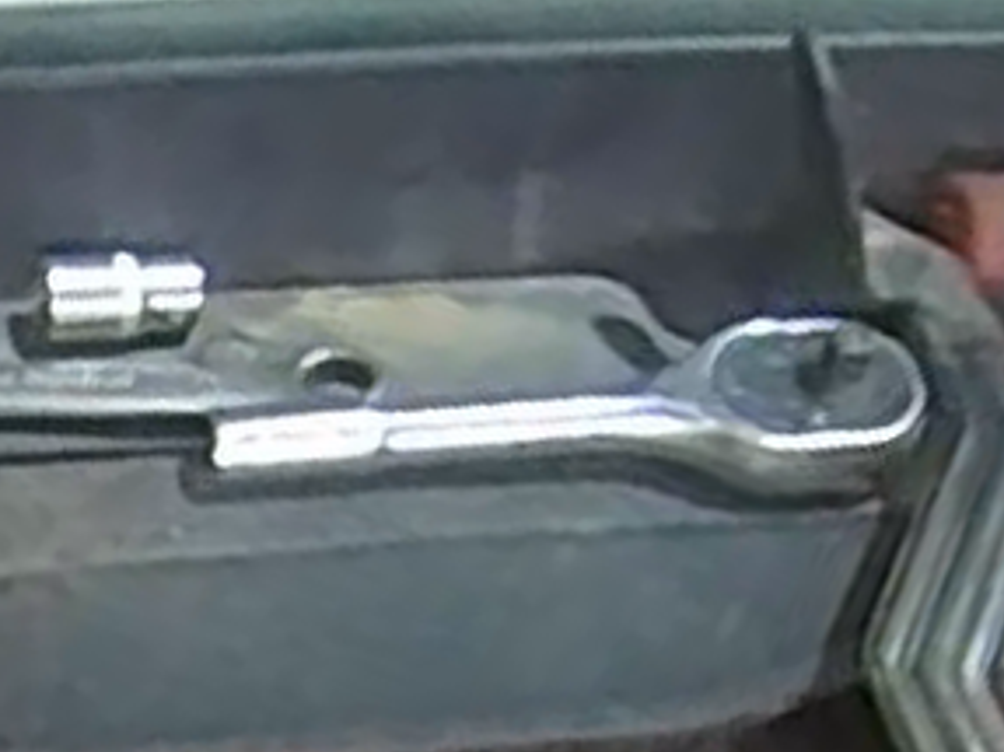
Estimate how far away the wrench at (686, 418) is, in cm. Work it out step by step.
Edges: (211, 427), (922, 423)
Actual size parallel to the image plane ≈ 10.7 cm
Apparent size = √((922 − 211)² + (427 − 423)²) = 711 px
Focal length ≈ 2610 px
Depth = focal length × actual size / apparent size = 2610 × 10.7 / 711 = 39.3 cm
